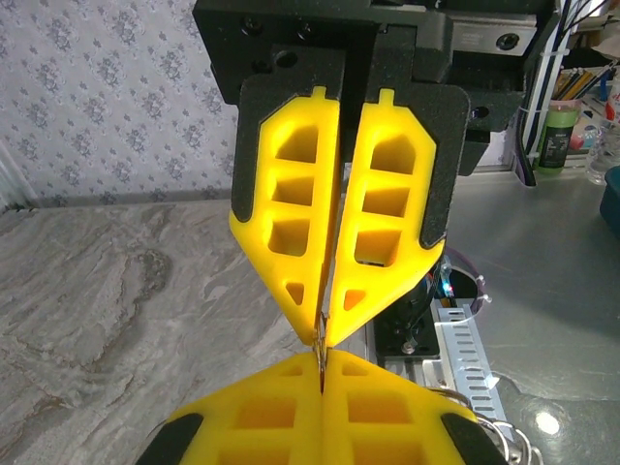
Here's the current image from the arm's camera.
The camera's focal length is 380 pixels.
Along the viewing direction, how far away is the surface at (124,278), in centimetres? Roughly 56.7 cm.
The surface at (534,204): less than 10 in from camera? No.
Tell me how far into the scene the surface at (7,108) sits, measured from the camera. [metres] Roughly 0.707 m.
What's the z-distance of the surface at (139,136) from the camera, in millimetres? Roughly 730 mm.
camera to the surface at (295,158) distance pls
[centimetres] Roughly 10.6 cm.
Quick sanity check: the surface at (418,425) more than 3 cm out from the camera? Yes.
